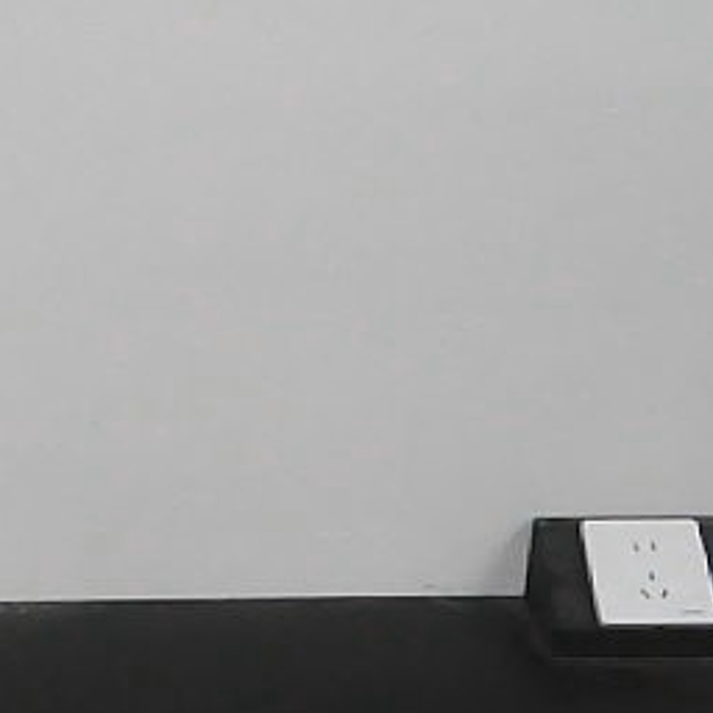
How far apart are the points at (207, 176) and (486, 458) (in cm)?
28.8
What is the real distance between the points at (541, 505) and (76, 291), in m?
0.377
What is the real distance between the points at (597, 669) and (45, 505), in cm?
41.7
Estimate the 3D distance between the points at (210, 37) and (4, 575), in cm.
42.1
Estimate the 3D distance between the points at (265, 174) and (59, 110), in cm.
14.2
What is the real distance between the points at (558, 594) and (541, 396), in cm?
14.3
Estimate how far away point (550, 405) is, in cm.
99.2
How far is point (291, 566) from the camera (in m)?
1.044
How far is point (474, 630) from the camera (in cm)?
101.7
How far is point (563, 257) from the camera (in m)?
0.944
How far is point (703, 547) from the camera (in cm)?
100.6
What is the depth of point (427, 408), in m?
0.990
